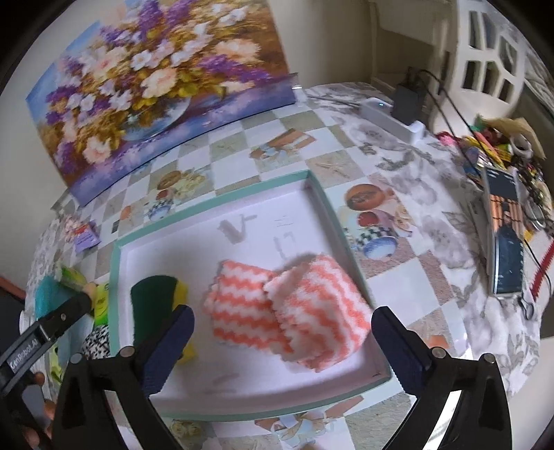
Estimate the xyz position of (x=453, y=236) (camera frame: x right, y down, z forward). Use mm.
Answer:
(213, -9, 197)

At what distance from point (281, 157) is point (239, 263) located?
0.172m

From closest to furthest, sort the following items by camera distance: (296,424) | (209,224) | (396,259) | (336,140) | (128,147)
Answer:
(296,424) → (396,259) → (209,224) → (336,140) → (128,147)

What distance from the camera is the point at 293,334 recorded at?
0.134 meters

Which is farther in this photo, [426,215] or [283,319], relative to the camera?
[426,215]

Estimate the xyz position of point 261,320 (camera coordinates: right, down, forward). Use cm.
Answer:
(-1.7, 7.0, 18.3)

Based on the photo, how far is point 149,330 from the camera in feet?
0.578

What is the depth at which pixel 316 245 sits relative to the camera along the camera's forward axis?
22.2 centimetres

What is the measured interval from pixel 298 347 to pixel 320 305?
0.116ft

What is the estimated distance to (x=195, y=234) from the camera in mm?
254

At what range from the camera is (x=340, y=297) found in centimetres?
16.0

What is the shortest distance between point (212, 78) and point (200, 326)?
0.407 m

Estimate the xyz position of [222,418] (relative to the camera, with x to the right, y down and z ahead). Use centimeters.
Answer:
(-5.2, 15.7, 13.8)

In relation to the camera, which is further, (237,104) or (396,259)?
(237,104)

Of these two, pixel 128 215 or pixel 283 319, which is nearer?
pixel 283 319

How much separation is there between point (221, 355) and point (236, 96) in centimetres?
41.9

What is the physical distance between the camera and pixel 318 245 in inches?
8.73

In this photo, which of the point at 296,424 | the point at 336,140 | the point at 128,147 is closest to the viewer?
the point at 296,424

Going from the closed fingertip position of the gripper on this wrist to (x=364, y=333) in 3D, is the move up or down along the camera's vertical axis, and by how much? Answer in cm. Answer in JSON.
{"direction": "down", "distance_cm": 3.7}

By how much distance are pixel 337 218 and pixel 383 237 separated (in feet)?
0.207

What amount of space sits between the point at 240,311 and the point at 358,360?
4.77 inches

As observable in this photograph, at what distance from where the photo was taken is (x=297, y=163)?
28.2cm

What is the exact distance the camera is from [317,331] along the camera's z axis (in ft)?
0.436

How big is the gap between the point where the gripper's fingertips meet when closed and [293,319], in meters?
0.022

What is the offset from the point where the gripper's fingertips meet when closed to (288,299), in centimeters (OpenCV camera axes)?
(0.5, 0.7, 3.1)

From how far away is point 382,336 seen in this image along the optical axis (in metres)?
0.088

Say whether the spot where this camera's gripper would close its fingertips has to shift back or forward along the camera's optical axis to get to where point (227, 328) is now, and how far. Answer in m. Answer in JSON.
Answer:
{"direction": "forward", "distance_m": 0.057}
